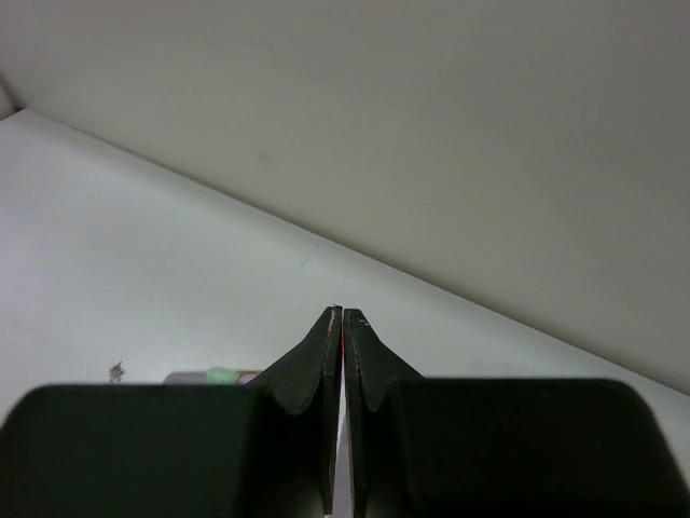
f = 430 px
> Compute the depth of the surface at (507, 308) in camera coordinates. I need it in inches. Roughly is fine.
It's about 18 in away.
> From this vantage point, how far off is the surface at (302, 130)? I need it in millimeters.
Close to 437 mm.
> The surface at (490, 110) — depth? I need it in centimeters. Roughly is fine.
The camera is 33 cm from the surface at (490, 110).
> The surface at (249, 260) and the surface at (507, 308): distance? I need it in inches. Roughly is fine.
approx 12 in
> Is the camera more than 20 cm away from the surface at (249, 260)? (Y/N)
Y.
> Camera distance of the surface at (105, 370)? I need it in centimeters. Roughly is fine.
The surface at (105, 370) sits about 41 cm away.
